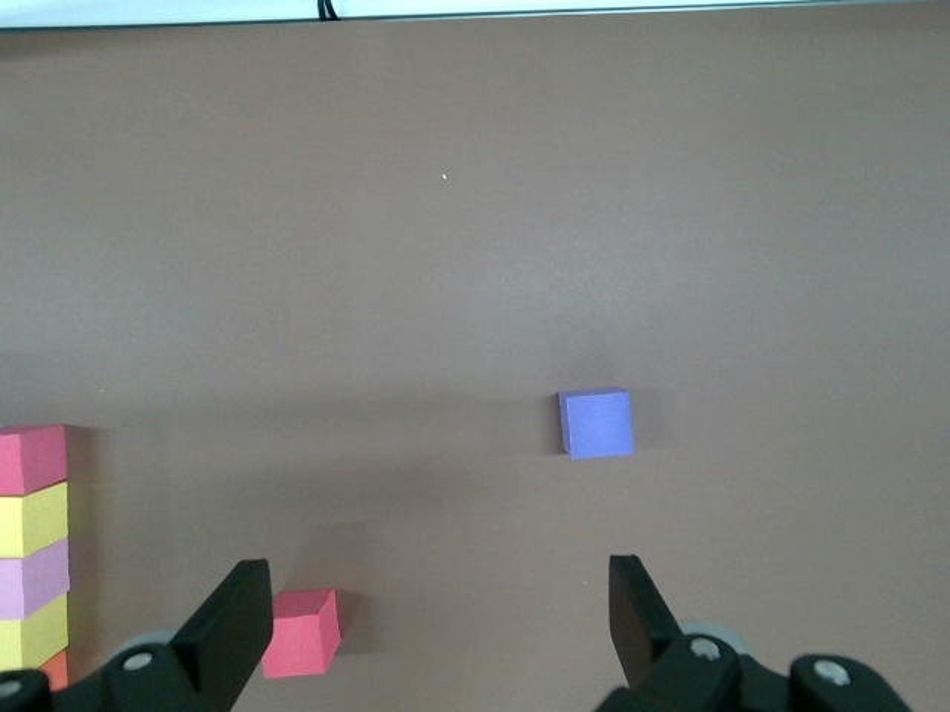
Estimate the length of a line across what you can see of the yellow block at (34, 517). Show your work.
Actual span: about 6.0 cm
Endpoints: (34, 493), (34, 552)
Span in pixels = 552 - 493 = 59 px
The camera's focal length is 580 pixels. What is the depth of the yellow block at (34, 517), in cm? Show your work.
Distance = focal length * actual span / span in pixels = 580 * 6.0 / 59 = 59.0 cm
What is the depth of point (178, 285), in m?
0.60
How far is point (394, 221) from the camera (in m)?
0.60
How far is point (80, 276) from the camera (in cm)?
60.3
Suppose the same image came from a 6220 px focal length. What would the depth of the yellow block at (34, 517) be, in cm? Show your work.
Distance = focal length * actual span / span in pixels = 6220 * 6.0 / 59 = 632.5 cm
